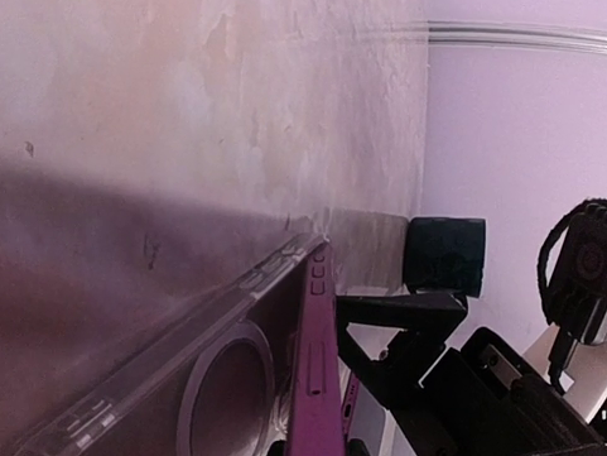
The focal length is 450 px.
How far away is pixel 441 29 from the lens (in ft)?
2.231

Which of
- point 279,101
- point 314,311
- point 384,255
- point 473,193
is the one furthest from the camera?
point 473,193

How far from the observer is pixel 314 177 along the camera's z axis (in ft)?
0.592

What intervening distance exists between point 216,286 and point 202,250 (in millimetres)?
12

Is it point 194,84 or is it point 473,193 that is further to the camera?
point 473,193

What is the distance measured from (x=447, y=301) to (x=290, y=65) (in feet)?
0.440

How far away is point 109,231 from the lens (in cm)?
7.7

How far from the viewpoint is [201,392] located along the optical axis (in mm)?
106

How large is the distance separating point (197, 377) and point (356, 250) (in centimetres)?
16.5

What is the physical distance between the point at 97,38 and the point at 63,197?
29 mm

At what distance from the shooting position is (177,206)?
0.316ft

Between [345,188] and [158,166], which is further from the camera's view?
[345,188]

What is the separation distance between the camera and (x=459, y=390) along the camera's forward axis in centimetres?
19.8

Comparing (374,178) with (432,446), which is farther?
(374,178)

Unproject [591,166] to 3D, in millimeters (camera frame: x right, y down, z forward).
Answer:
(450, -99, 595)

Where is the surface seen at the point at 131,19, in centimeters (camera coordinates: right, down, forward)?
(-3.3, -4.0, 7.5)

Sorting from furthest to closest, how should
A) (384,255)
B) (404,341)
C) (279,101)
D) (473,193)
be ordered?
(473,193), (384,255), (404,341), (279,101)

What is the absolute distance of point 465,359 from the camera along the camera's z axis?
8.35 inches

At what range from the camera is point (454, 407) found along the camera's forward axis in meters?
0.195

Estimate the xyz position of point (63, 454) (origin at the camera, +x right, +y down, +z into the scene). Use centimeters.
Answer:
(-4.2, 3.9, 6.2)

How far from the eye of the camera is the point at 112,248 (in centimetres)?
7.8

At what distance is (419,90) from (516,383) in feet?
1.421

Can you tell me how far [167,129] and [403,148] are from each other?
348 mm
